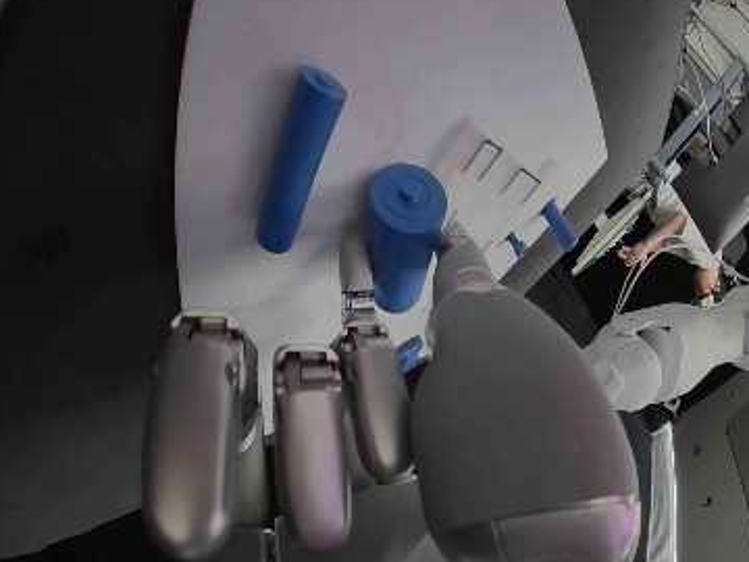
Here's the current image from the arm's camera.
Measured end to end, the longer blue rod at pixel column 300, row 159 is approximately 49 mm.
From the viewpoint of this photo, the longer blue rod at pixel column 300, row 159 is 67 mm away.
